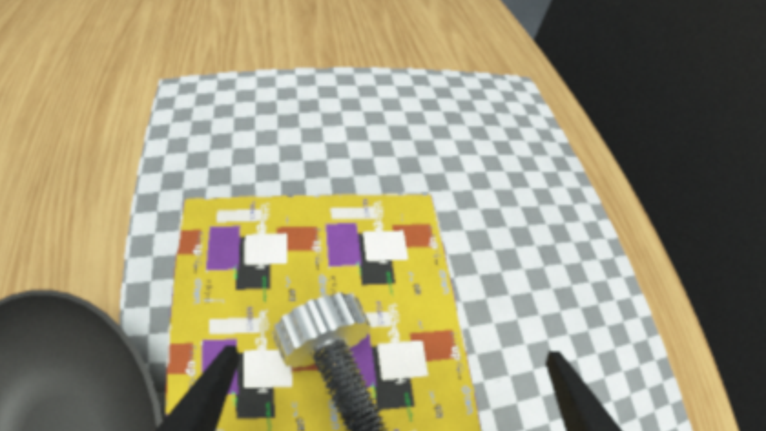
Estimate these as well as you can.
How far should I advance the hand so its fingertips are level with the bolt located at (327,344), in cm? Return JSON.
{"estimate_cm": 2.6}
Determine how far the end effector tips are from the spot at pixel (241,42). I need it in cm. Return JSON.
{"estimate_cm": 34.9}
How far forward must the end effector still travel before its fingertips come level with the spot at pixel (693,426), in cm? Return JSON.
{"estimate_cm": 5.3}
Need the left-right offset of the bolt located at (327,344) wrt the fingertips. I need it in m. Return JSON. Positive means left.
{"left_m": 0.025}
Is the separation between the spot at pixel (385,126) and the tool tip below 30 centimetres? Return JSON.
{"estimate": true}
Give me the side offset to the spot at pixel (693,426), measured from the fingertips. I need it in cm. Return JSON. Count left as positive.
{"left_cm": -21.0}
